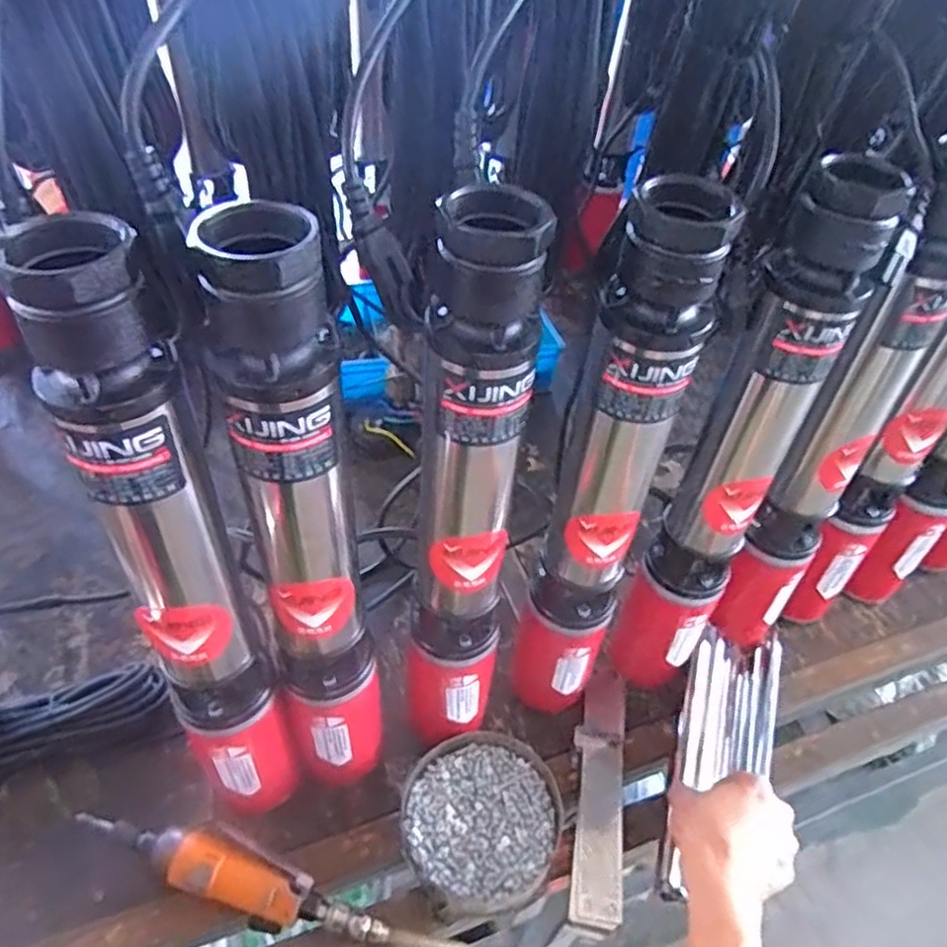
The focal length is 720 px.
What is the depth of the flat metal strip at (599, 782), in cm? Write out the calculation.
Edge pixels: (605, 665), (594, 931)
True span parallel to the image plane ≈ 24.7 cm
Span in the image = √((605 − 594)² + (931 − 665)²) = 266 px
Depth = focal length × true span ÷ span in the image = 720 × 24.7 ÷ 266 = 66.9 cm
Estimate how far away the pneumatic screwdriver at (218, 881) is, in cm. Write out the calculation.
Edge pixels: (88, 814), (314, 921)
True span parallel to the image plane ≈ 20.6 cm
Span in the image = √((314 − 88)² + (921 − 814)²) = 250 px
Depth = focal length × true span ÷ span in the image = 720 × 20.6 ÷ 250 = 59.3 cm
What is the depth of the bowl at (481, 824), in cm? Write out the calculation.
Edge pixels: (481, 731), (482, 917)
True span parallel to the image plane ≈ 16.5 cm
Span in the image = √((482 − 481)² + (917 − 731)²) = 186 px
Depth = focal length × true span ÷ span in the image = 720 × 16.5 ÷ 186 = 63.9 cm
